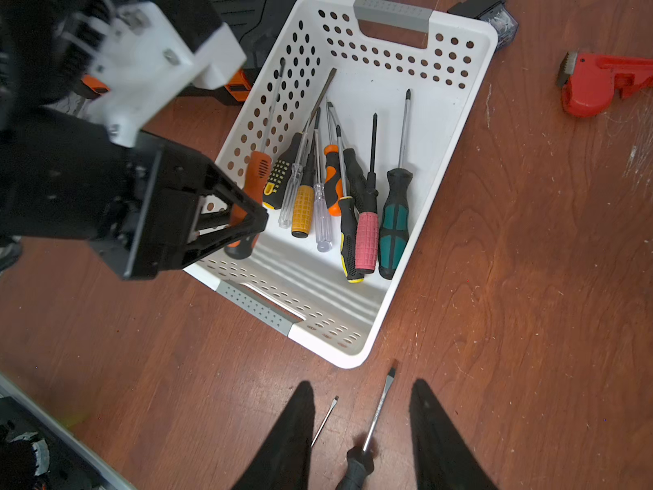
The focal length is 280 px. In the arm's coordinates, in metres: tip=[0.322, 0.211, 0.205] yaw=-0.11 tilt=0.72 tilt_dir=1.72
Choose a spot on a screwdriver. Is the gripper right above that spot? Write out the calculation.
Screwdriver: pixel (367, 220)
Where the gripper would land: (402, 335)
Offset right in the picture ≈ -0.027 m
Offset up in the picture ≈ 0.105 m
Picture right, in the arm's axes = (cos(yaw), sin(yaw)) = (cos(-0.11), sin(-0.11)) = (0.994, -0.110)
Picture up, in the arm's axes = (-sin(yaw), cos(yaw)) = (0.110, 0.994)
Move = offset right × picture right + offset up × picture up = -0.027 × (0.994, -0.110) + 0.105 × (0.110, 0.994) = (-0.015, 0.107) m
Goal = tip + move = (0.322, 0.211) + (-0.015, 0.107) = (0.307, 0.318) m
Length of the move = √((-0.015)² + 0.107²) = 0.108 m
Lined up (within 0.02 m)? 0.108 ≥ 0.02, so no
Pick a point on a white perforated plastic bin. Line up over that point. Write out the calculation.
White perforated plastic bin: pixel (289, 284)
Where the gripper would land: (402, 335)
Offset right in the picture ≈ -0.127 m
Offset up in the picture ≈ 0.051 m
Picture right, in the arm's axes = (cos(yaw), sin(yaw)) = (cos(-0.11), sin(-0.11)) = (0.994, -0.110)
Picture up, in the arm's axes = (-sin(yaw), cos(yaw)) = (0.110, 0.994)
Move = offset right × picture right + offset up × picture up = -0.127 × (0.994, -0.110) + 0.051 × (0.110, 0.994) = (-0.121, 0.065) m
Goal = tip + move = (0.322, 0.211) + (-0.121, 0.065) = (0.201, 0.276) m
Length of the move = √((-0.121)² + 0.065²) = 0.137 m
Already lined up (within 0.02 m)? 0.137 ≥ 0.02, so no
